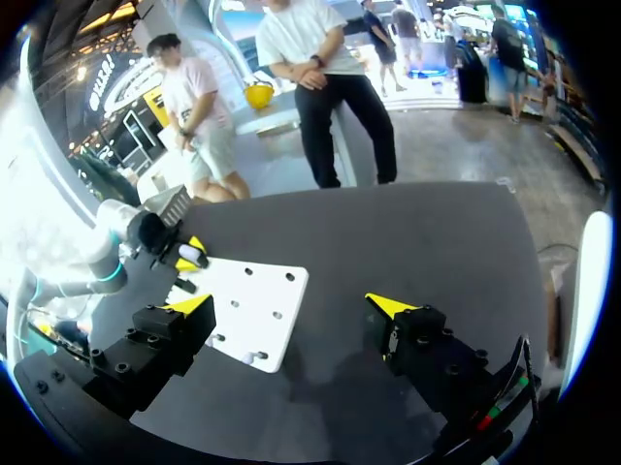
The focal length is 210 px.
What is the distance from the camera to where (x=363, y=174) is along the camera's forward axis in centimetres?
126.8

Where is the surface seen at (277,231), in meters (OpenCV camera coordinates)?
(-0.040, 0.008, 0.383)

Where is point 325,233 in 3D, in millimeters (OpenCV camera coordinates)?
(44, 12, 334)

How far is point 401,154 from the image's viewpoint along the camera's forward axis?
1440 millimetres

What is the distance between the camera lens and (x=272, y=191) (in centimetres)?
177.6

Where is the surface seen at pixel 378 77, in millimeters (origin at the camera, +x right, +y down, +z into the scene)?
(1104, -2058, 2107)

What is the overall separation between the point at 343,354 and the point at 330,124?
84.7 cm

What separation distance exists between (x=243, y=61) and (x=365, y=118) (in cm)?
268.8

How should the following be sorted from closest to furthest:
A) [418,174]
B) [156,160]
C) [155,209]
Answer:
[155,209] < [418,174] < [156,160]

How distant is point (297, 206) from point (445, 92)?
9.383 ft

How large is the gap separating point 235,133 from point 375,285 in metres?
1.217

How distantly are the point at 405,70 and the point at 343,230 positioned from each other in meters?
3.085

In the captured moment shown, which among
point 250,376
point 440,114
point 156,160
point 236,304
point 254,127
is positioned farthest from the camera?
point 156,160

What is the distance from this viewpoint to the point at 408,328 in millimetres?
63

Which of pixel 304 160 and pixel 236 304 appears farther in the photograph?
pixel 304 160

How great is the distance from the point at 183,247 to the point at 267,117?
88.9cm

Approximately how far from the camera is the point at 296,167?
1.894 meters

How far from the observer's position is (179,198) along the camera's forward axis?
56.9 cm

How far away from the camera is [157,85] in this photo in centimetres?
353.4

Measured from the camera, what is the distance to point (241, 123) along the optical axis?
44.05 inches

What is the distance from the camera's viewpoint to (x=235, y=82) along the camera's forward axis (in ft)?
7.752

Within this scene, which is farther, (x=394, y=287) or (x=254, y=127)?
(x=254, y=127)

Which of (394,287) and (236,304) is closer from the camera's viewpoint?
(394,287)
